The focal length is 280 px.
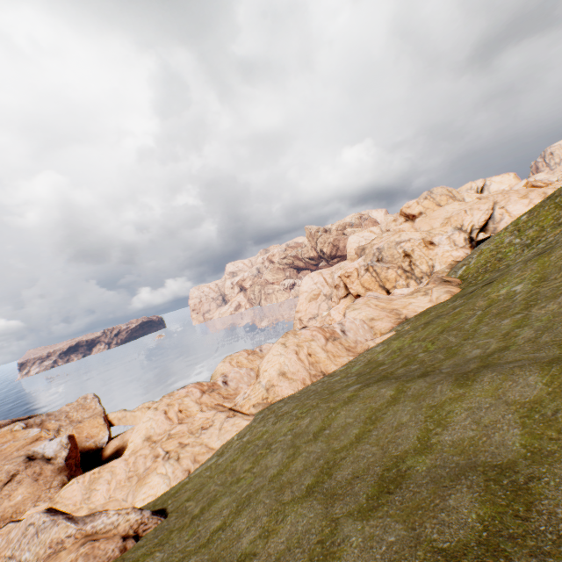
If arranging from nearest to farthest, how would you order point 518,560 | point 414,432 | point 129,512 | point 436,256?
point 518,560 < point 414,432 < point 129,512 < point 436,256

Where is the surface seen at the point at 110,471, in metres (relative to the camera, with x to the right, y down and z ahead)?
(-13.56, 15.17, 22.31)

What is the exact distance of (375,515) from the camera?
6973 millimetres

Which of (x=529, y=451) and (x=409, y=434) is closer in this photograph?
(x=529, y=451)

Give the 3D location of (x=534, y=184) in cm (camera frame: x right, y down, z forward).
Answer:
(6012, -2282, 6669)

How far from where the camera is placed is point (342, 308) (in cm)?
7412

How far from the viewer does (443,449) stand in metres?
8.66

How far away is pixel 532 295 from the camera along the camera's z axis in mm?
19125

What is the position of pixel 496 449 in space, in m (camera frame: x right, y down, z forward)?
(5.88, 4.59, 7.66)

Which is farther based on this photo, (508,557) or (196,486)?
(196,486)

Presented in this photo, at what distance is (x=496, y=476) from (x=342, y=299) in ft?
232

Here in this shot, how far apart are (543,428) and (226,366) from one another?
2054 inches

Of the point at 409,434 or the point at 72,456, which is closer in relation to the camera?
the point at 409,434

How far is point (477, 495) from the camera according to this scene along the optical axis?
20.0 ft

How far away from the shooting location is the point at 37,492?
92.2 feet

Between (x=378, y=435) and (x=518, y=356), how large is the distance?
24.3ft

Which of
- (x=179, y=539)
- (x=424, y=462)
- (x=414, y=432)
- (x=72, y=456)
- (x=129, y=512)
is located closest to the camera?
(x=424, y=462)

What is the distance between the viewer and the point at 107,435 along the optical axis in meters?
53.4

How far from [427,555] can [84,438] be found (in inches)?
2629

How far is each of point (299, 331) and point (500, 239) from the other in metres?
39.6

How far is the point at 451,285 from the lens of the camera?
4453cm

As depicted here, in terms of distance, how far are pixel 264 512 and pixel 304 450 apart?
3.74 metres

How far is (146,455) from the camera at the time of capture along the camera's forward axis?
22.7 m
